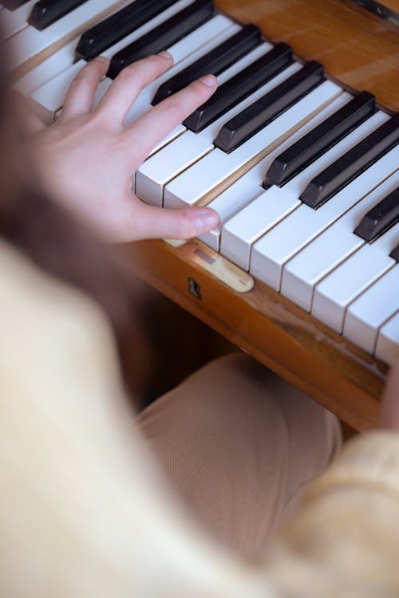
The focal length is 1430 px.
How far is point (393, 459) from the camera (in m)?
0.71
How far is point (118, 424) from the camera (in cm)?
57.3
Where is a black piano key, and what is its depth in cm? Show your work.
Pixel: (212, 61)
Opposite edges: (152, 102), (260, 31)
Apparent span = sqrt((260 - 152)^2 + (102 - 31)^2) = 129 px
True span ≈ 9.0 cm
Distance from the camera = focal length * true span / apparent span = 1430 * 9.0 / 129 = 99.8 cm
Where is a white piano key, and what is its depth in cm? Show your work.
Pixel: (65, 78)
Opposite edges: (34, 102), (224, 17)
Apparent span = sqrt((224 - 34)^2 + (102 - 17)^2) = 208 px
True span ≈ 14.5 cm
Distance from the camera = focal length * true span / apparent span = 1430 * 14.5 / 208 = 99.7 cm
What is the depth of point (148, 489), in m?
0.58
